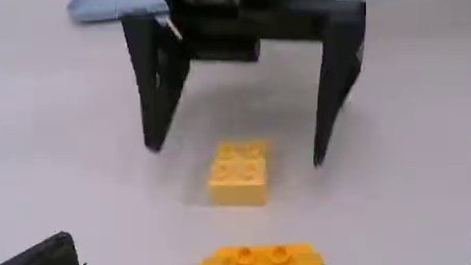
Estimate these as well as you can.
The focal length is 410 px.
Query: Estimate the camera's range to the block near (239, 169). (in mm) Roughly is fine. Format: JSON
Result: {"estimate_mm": 242}
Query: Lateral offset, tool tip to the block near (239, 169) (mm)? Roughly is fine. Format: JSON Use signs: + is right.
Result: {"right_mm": -22}
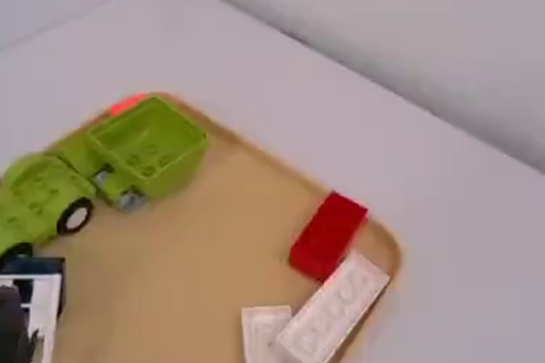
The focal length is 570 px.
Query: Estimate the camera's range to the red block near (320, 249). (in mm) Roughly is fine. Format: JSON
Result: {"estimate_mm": 395}
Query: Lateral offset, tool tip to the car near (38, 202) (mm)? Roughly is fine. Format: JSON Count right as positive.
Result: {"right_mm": -177}
